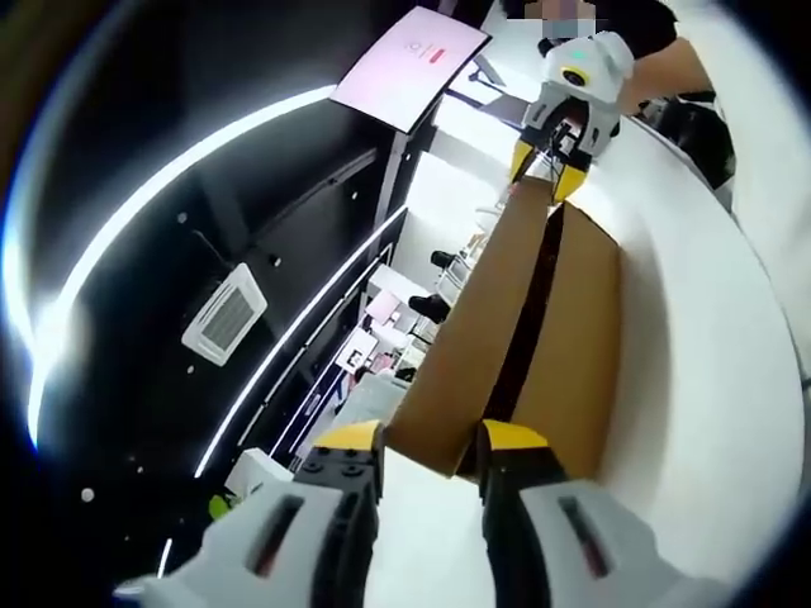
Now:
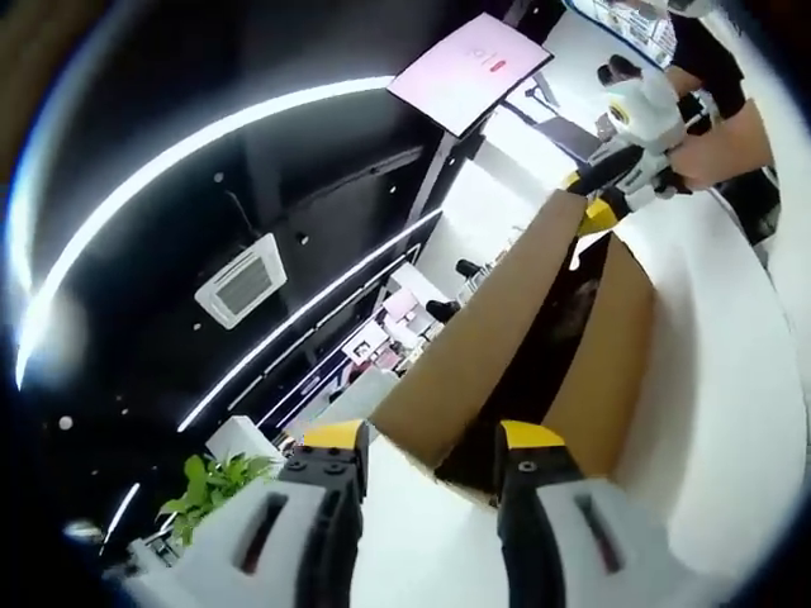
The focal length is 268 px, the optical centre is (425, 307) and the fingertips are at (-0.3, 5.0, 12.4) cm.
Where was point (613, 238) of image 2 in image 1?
[568, 207]
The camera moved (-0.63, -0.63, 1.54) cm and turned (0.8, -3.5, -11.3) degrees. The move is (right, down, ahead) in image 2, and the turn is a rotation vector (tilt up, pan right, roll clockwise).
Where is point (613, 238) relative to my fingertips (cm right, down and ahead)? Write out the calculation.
In image 1: (568, 207)
Lens distortion: too large to triangulate
Depth ≈ 23.3 cm
Right of the camera ≈ 20.6 cm
Down from the camera ≈ -7.6 cm
Offset = (right, down, depth) - fingertips = (20.6, -7.6, 23.3) - (-0.3, 5.0, 12.4) = (20.9, -12.6, 10.9) cm
Would the fingertips close on that exact spot? no
